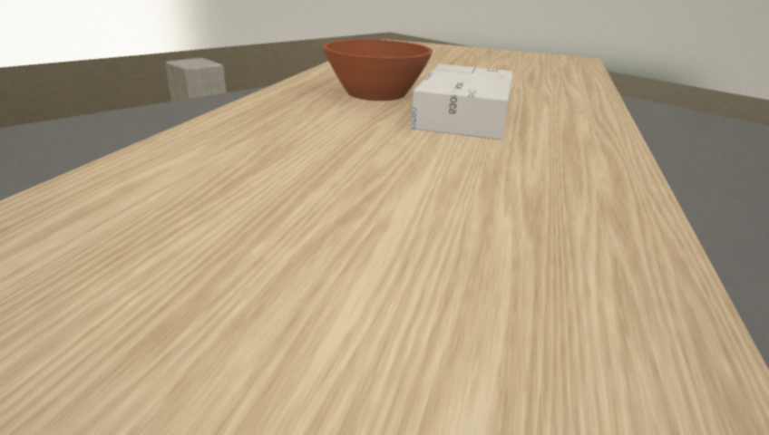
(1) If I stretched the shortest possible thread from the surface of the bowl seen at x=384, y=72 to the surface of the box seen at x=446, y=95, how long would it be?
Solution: About 0.3 in
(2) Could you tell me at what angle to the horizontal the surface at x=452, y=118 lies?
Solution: About 90°
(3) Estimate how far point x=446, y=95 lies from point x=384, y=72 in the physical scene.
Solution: About 3.0 in
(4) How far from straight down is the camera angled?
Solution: About 62°
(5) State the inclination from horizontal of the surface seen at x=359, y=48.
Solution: About 67°
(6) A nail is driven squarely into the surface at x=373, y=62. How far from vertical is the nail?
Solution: About 70°
